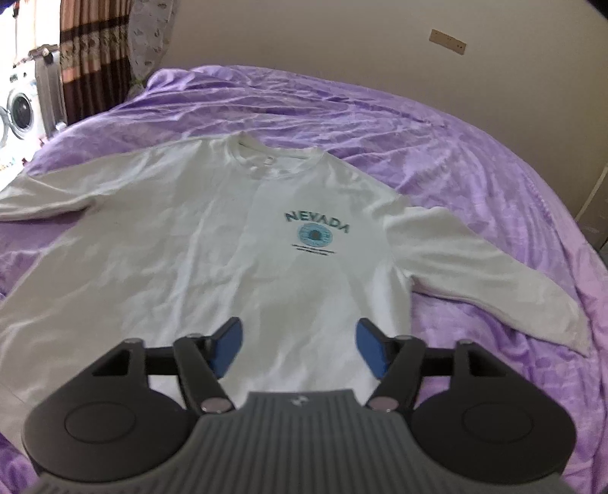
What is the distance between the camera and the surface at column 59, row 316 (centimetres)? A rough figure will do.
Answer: Its depth is about 22 cm.
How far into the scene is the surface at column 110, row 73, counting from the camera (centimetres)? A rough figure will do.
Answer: It's about 122 cm away.
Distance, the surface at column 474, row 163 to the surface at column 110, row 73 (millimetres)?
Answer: Somewhere around 2001 mm.
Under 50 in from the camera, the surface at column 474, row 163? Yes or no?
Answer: Yes.
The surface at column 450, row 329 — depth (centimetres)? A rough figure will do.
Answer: 32 cm.
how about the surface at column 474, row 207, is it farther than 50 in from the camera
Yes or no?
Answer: No.
